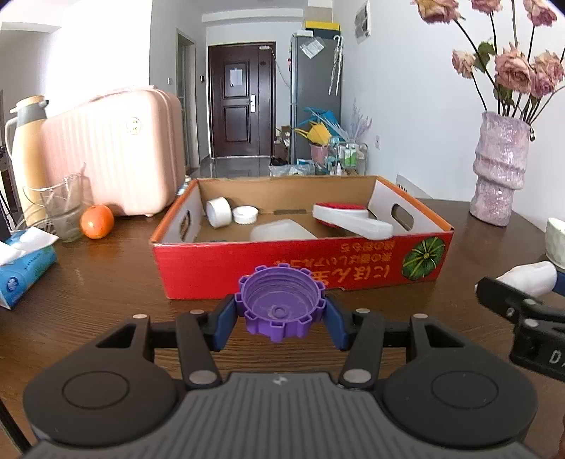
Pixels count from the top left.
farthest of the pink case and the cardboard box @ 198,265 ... the pink case
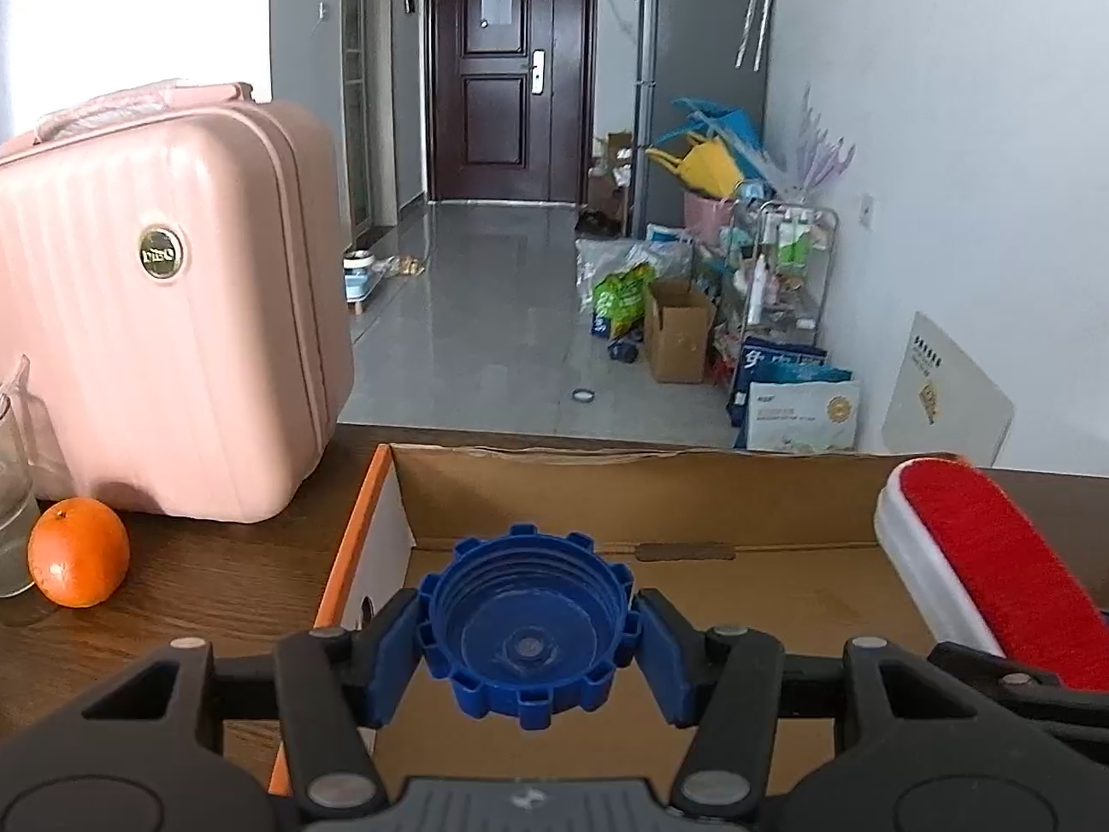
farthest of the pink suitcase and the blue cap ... the pink suitcase
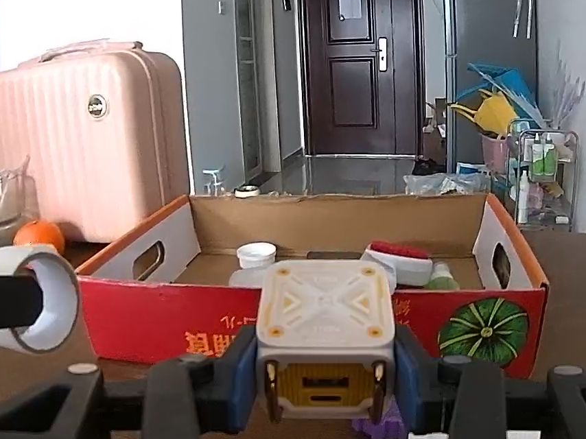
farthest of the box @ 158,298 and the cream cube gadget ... the box
